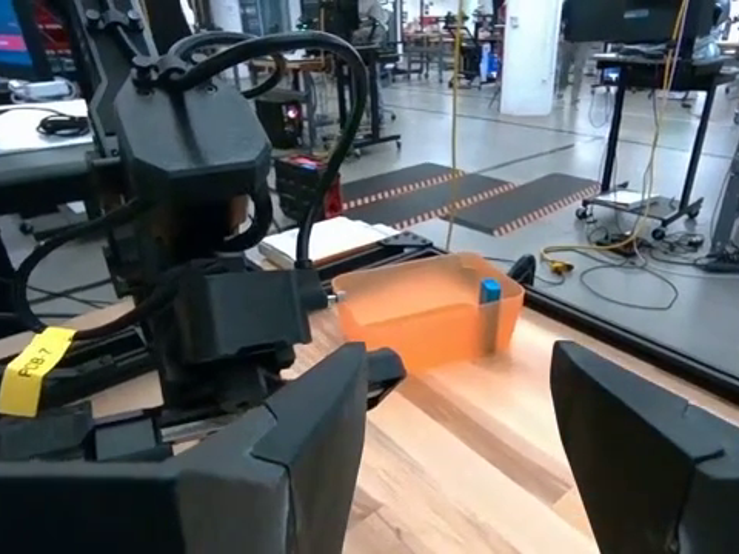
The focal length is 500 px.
Input: how far is the hand from the yellow tag at the finger tips
I need it in cm. Leave out the unit.
Output: 17.1
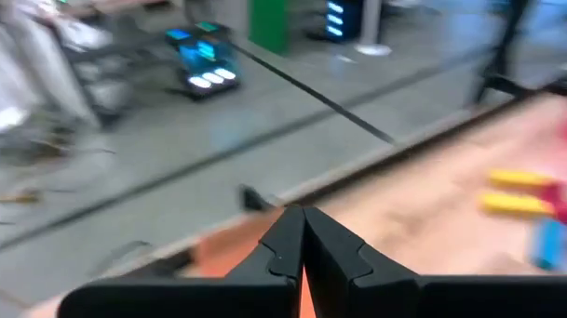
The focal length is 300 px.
Input: how far is the hand from the blue block at the finger tips
I need it in cm. Leave out the unit.
Output: 40.5
